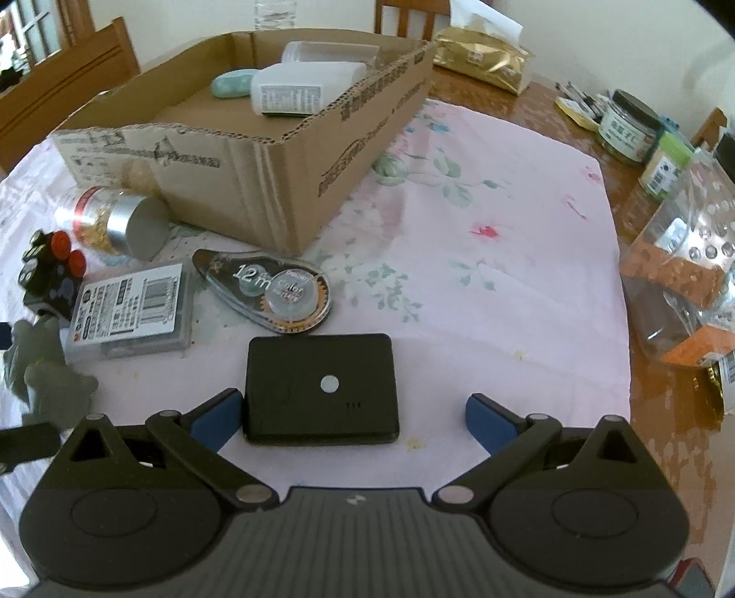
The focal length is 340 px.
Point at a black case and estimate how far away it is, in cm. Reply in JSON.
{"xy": [289, 410], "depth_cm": 13.9}
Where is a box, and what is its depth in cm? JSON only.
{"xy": [264, 181], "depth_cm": 13.8}
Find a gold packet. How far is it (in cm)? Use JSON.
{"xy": [488, 59], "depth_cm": 32.1}
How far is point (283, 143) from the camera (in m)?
0.121
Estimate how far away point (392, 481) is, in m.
0.133
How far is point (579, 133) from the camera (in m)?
0.306
